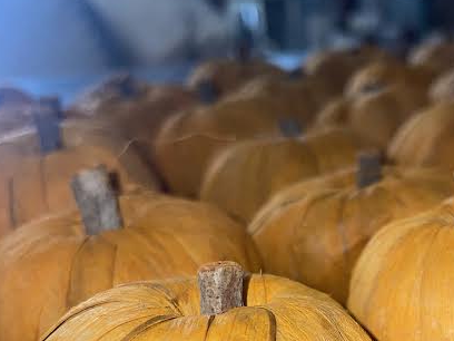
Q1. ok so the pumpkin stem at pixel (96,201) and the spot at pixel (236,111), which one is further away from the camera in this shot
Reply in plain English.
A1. The spot at pixel (236,111) is more distant.

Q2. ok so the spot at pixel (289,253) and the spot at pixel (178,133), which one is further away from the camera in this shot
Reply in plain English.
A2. The spot at pixel (178,133) is more distant.

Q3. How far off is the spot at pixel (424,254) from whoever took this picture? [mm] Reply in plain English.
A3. 320 mm.

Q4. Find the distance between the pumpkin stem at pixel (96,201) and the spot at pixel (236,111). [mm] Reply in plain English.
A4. It comes to 157 mm.

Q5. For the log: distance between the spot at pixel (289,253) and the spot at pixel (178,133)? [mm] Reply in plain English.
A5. Roughly 128 mm.

